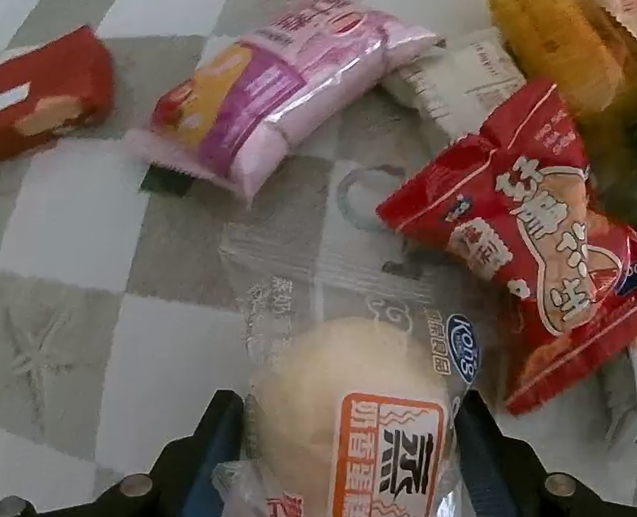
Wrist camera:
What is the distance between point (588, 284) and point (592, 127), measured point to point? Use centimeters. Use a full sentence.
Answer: Taking depth into account, point (588, 284) and point (592, 127) are 8.0cm apart.
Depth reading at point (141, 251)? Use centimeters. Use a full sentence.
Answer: Looking through the camera, point (141, 251) is about 15.2cm away.
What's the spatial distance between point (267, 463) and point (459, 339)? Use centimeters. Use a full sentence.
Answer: distance from point (267, 463) to point (459, 339) is roughly 5.4cm
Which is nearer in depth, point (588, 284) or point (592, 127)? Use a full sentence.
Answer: In the depth comparison of point (588, 284) and point (592, 127), the closer one is point (588, 284).
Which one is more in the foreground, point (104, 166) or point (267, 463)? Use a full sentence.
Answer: When point (104, 166) and point (267, 463) are compared by distance to the camera, the closer is point (267, 463).
